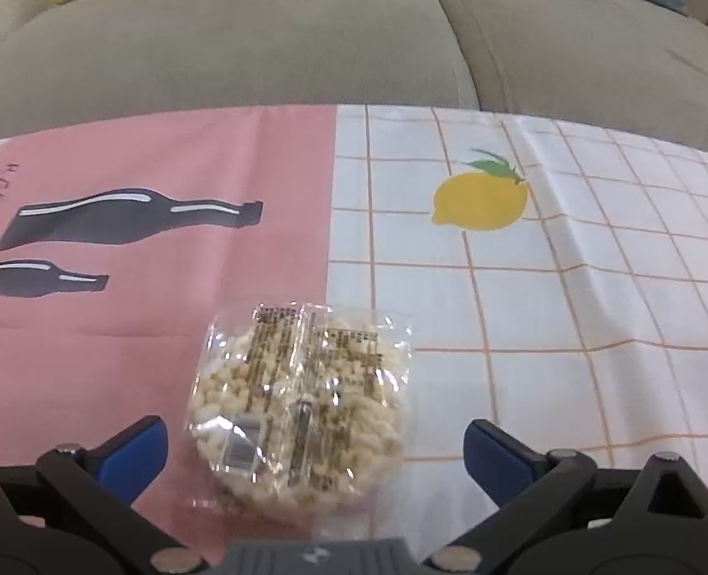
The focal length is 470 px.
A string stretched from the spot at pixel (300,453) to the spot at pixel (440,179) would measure 7.2 inches.
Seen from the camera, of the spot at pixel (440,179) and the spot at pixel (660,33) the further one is the spot at pixel (660,33).
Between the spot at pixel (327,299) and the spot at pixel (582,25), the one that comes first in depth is the spot at pixel (327,299).
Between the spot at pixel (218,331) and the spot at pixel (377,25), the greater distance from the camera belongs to the spot at pixel (377,25).
